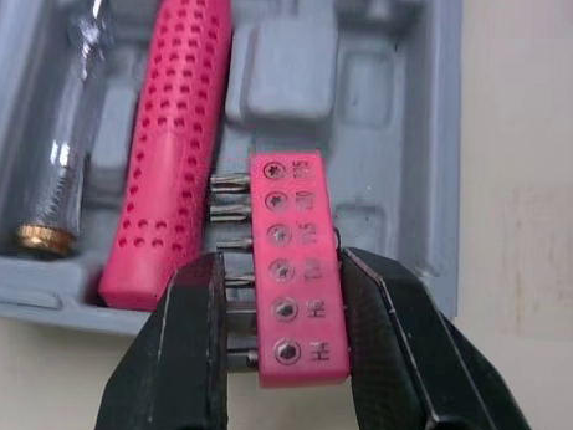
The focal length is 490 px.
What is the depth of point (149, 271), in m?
0.113
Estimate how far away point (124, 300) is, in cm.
11.4
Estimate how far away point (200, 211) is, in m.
0.124
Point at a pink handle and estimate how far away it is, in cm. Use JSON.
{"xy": [160, 226], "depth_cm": 11.8}
